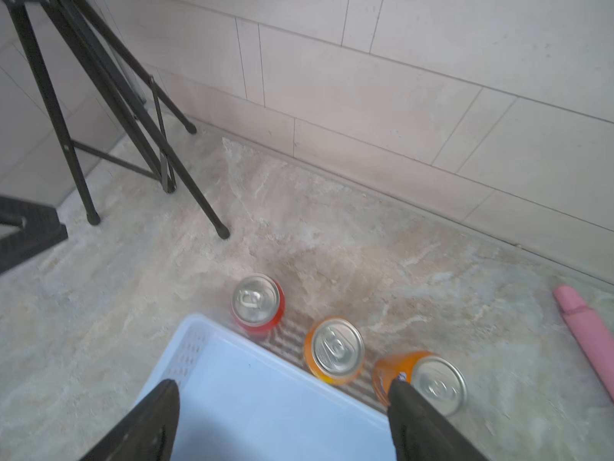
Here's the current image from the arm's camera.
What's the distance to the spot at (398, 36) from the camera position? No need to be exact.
About 30 cm
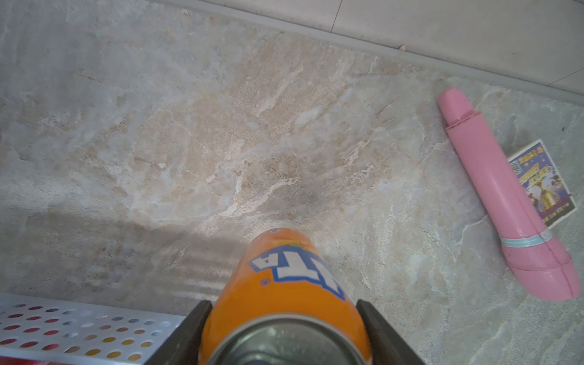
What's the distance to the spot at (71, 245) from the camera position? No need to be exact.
About 22 cm
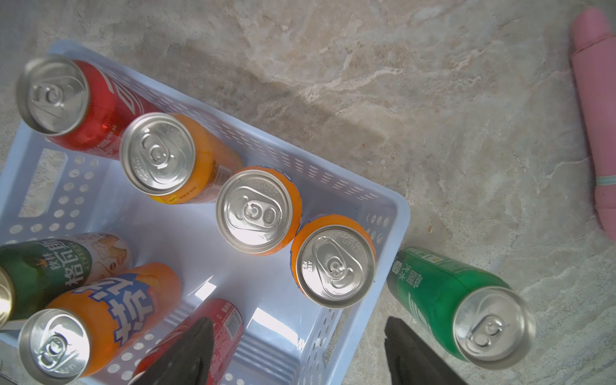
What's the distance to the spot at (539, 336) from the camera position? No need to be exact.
About 26 cm
